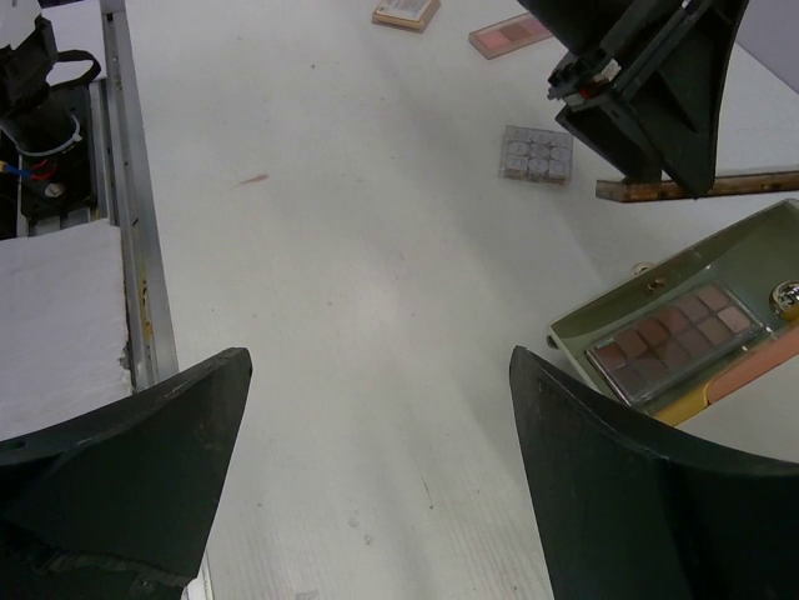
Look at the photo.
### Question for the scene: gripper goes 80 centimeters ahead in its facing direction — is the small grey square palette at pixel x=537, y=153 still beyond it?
no

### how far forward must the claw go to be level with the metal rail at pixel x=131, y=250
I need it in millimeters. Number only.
256

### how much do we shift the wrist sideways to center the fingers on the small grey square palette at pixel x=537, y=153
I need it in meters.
right: 0.143

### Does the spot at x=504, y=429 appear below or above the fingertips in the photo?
below

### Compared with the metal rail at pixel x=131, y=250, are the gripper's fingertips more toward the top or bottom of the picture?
bottom

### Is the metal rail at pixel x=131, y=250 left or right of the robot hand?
left

